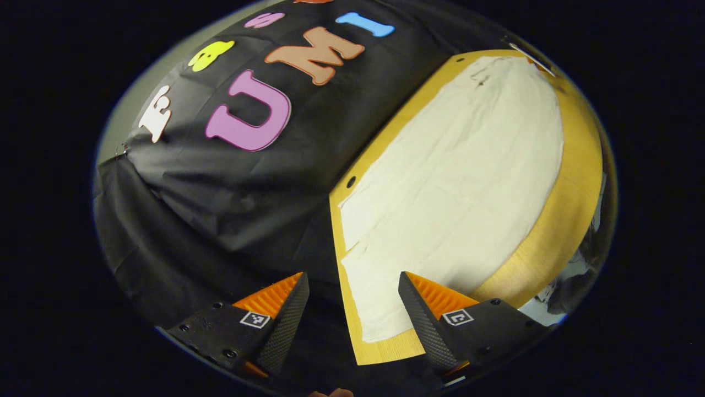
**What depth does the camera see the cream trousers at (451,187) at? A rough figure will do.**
243 millimeters.

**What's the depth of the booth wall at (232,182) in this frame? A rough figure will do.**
535 millimeters.

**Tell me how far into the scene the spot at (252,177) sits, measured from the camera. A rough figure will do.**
558 millimeters.

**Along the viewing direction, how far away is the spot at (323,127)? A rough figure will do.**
560 millimeters.

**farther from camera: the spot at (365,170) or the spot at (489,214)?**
The spot at (365,170).

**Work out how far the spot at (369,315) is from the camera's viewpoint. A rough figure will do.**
230 millimeters.

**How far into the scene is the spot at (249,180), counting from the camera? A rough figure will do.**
559 millimeters.

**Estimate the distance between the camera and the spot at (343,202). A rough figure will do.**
568 millimeters.

